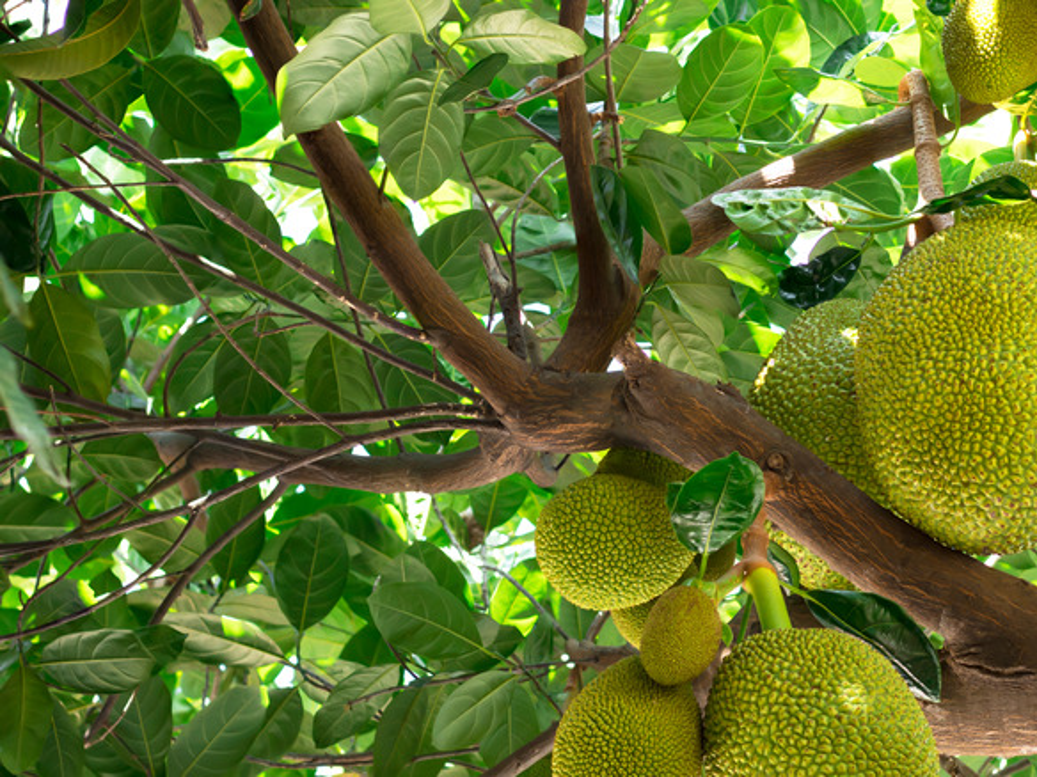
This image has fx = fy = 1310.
The longest measurement of the green leaf at pixel (883,634) is around 0.6 ft.
